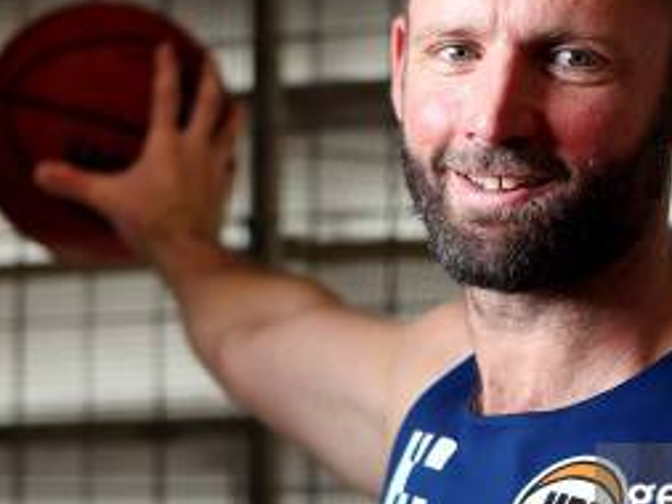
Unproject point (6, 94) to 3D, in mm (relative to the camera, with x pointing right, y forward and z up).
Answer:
(-614, 3515, 294)

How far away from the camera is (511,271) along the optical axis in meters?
1.92

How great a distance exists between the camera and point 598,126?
6.22 feet

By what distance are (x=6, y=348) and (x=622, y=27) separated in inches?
117

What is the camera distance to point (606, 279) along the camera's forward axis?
77.6 inches

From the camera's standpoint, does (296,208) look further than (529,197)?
Yes

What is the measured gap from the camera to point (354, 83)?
160 inches

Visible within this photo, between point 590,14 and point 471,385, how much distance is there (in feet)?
1.87

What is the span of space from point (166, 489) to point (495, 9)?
2591mm

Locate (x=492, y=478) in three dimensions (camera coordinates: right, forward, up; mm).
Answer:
(175, 2050, -254)

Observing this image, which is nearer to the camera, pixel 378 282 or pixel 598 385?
pixel 598 385

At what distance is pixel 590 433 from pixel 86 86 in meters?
1.73

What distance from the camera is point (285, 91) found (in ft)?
13.7

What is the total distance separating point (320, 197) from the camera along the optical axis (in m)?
4.09

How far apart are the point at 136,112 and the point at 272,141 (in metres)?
0.76

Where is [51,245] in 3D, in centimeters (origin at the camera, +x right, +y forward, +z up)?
(-51, 335, 1)

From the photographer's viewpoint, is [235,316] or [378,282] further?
[378,282]

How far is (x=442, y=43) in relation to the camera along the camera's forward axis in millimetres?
1932

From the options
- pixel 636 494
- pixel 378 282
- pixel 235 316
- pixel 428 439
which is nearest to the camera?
pixel 636 494

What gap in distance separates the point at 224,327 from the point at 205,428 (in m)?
1.36

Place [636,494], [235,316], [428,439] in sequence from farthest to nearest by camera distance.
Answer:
[235,316], [428,439], [636,494]

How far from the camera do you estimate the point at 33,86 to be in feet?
11.5

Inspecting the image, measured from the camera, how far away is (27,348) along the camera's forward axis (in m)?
4.58
